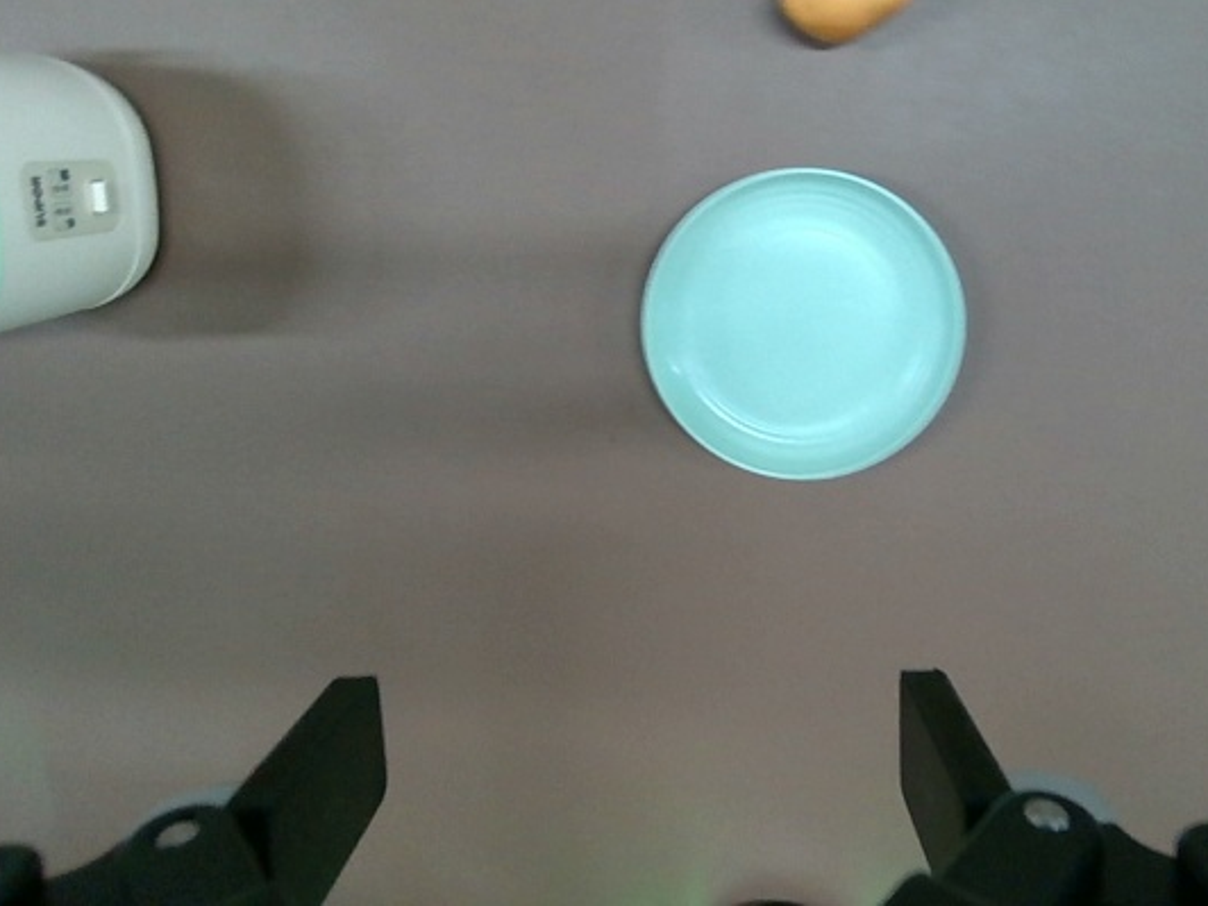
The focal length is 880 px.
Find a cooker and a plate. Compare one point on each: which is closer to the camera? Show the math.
Cooker: pixel (48, 203), depth ≈ 48.0 cm
Plate: pixel (802, 323), depth ≈ 56.0 cm
Comparison: 48.0 < 56.0
Closer to the camera: cooker
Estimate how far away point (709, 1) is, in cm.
52.6
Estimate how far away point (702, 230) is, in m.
0.54
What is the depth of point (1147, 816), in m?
0.64
